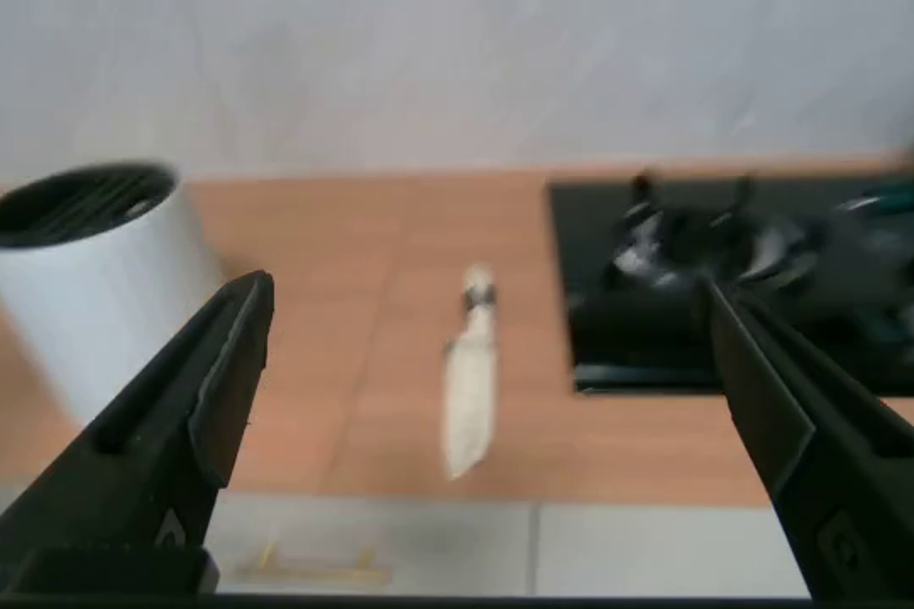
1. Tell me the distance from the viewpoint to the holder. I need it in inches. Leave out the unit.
14.7
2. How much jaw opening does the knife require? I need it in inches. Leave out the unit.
1.8
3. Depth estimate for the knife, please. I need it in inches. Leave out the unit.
18.9
